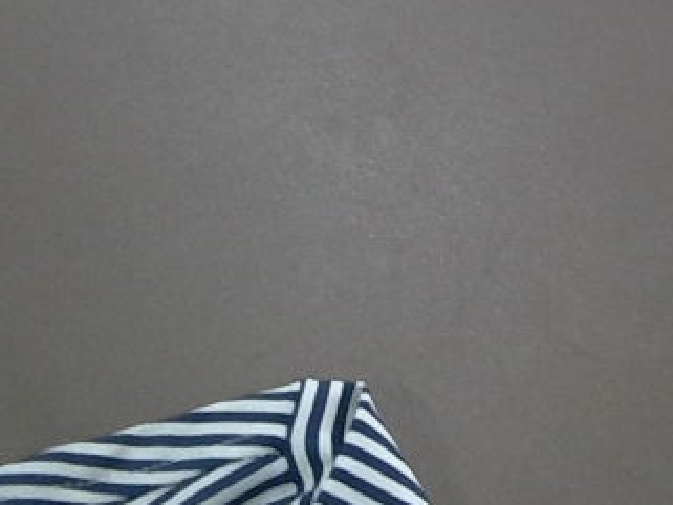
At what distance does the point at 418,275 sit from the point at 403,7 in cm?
9.1

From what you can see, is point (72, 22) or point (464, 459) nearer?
point (464, 459)

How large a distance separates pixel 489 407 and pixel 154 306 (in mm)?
95

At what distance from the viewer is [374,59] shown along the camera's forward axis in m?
0.292

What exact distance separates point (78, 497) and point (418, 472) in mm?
83

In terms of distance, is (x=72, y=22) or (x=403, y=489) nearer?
(x=403, y=489)

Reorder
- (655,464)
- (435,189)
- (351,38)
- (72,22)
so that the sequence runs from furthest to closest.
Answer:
1. (72,22)
2. (351,38)
3. (435,189)
4. (655,464)

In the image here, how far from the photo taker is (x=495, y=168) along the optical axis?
0.883 ft

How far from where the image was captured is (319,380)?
251 millimetres

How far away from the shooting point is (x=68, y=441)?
0.839 feet

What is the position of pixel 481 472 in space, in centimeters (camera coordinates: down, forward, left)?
(5.4, 23.4, -3.5)

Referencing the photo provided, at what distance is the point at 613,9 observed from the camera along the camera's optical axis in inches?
11.23

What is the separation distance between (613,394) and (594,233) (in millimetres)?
45

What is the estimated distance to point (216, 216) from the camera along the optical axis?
0.908 feet

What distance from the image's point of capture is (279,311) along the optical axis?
26.1 cm

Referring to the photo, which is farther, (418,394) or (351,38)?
(351,38)

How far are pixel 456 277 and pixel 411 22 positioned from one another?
3.43 inches

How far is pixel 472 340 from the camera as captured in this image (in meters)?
0.249

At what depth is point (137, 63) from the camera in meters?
0.305

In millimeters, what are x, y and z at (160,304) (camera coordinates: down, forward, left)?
(14, 268, 47)

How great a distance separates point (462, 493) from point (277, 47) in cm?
14.6

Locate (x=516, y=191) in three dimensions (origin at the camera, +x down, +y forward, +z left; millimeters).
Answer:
(-17, 265, -50)

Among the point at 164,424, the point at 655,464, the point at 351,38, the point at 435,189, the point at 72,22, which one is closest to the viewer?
the point at 655,464
